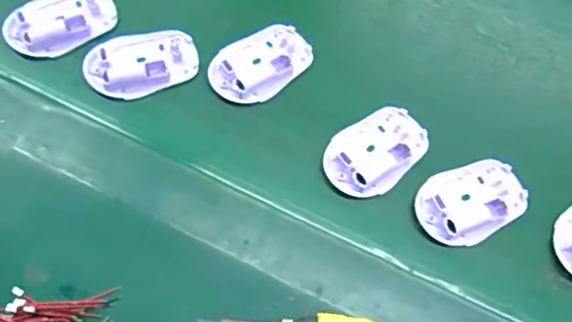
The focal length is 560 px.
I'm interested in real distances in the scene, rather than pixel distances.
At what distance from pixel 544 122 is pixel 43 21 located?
1.488ft

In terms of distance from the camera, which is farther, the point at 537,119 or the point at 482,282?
the point at 537,119

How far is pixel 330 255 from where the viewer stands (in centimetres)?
44.0

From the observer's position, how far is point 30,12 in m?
0.488

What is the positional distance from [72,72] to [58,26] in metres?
0.045

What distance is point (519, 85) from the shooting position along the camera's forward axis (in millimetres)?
522

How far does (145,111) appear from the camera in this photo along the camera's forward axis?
1.562 ft

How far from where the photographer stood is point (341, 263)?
43.8 cm

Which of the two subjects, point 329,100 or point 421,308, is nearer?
point 421,308

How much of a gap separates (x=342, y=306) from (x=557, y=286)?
173 mm

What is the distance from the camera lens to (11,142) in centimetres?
45.0

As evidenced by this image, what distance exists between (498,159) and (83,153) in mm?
351

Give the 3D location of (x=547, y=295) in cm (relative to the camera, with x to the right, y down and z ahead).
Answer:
(20.3, 10.5, 44.1)

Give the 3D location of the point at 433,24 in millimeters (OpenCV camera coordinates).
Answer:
(138, -128, 536)

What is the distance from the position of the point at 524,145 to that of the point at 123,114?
1.144 feet

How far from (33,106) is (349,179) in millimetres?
272

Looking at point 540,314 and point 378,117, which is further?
point 378,117

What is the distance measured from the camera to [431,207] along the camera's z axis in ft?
1.507

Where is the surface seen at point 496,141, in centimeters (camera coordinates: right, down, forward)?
(18.4, -1.7, 49.8)

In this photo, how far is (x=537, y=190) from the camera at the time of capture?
48.1 cm

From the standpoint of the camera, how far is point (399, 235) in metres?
0.460
